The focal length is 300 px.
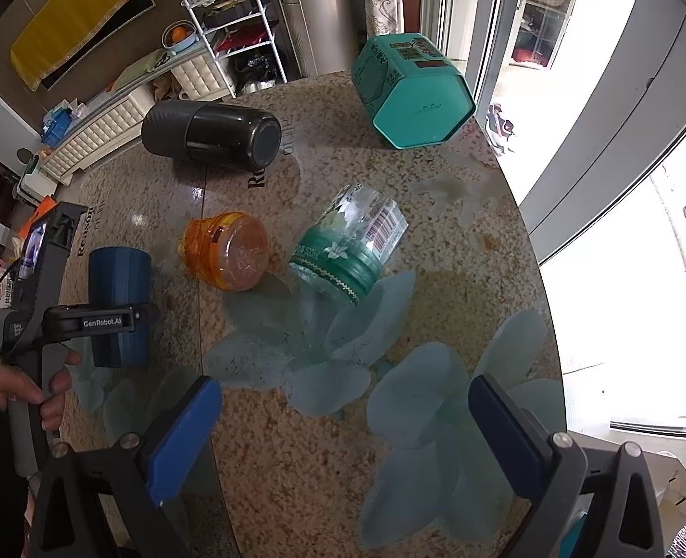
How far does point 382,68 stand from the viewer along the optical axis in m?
0.212

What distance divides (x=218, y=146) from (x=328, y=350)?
8.76 inches

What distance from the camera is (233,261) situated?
0.703 ft

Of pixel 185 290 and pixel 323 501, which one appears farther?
pixel 185 290

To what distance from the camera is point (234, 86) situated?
1.372 meters

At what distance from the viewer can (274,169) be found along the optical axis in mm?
300

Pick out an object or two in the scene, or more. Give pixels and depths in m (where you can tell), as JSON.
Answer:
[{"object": "round speckled glass-topped table", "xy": [295, 494]}, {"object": "tipped green-labelled clear bottle", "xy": [348, 249]}, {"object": "orange jar", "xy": [227, 251], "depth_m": 0.208}, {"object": "teal hexagonal tin", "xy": [410, 88], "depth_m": 0.208}, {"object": "black flask", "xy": [208, 130], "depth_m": 0.250}]

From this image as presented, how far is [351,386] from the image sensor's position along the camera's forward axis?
228 mm

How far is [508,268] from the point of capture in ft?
0.783

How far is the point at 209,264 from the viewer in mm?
209

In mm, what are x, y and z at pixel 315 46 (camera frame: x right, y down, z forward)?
(-141, -1170, 1143)

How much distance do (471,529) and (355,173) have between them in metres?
0.362

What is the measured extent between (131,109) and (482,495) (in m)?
2.248

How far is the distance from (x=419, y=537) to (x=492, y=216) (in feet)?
1.004

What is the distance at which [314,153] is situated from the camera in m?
0.300

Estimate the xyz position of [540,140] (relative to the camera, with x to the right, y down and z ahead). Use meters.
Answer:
(0.969, -0.696, 1.101)

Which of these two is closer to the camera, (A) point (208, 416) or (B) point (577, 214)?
(A) point (208, 416)

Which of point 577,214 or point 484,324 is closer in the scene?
point 484,324
